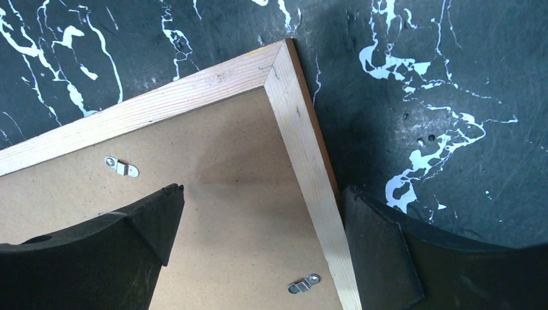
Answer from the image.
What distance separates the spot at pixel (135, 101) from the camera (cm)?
approximately 14.7 centimetres
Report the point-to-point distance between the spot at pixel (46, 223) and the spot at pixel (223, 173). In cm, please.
approximately 16.6 centimetres
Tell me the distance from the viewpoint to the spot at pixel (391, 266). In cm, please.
approximately 8.7 centimetres
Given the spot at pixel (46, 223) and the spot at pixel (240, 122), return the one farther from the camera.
the spot at pixel (46, 223)
